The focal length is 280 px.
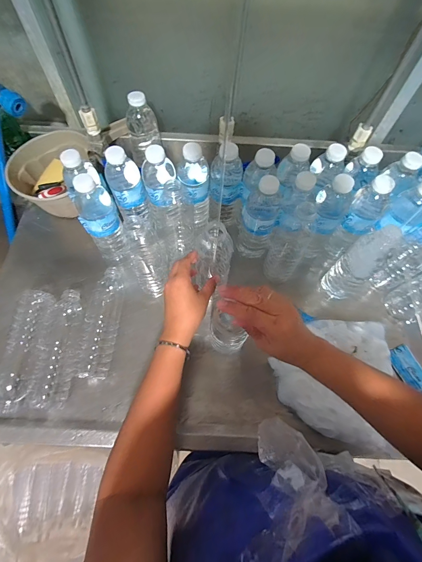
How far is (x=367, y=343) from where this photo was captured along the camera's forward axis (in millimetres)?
515

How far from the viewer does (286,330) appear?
35.0cm

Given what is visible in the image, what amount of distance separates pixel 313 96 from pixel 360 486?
0.72 meters

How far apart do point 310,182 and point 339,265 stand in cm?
15.7

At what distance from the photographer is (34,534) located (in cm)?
88.0

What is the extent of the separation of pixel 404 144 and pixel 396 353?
472 millimetres

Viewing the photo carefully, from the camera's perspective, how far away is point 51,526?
34.74 inches

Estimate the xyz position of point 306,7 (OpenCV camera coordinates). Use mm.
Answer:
(193, -555, 576)

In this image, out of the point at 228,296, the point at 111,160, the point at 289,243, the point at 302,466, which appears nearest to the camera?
the point at 302,466

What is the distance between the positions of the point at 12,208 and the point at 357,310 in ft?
2.65

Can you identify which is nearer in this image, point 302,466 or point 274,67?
point 302,466

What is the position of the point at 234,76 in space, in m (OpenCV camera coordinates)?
(0.051, -0.447, 0.621)

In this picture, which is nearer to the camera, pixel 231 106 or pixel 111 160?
pixel 111 160

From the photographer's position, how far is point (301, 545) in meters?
0.20

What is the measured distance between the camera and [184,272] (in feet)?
1.44

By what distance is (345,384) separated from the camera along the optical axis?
14.15 inches

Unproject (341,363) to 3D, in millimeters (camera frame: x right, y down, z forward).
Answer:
(164, 104, 357)

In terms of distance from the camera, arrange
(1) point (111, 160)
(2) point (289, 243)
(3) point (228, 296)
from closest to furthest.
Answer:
(3) point (228, 296), (1) point (111, 160), (2) point (289, 243)

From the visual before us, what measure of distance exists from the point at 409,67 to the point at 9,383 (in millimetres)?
906

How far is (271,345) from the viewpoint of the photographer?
0.36 meters

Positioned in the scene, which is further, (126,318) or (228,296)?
(126,318)

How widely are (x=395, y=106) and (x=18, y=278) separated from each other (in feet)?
2.85

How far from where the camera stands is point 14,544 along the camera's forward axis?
2.220 ft
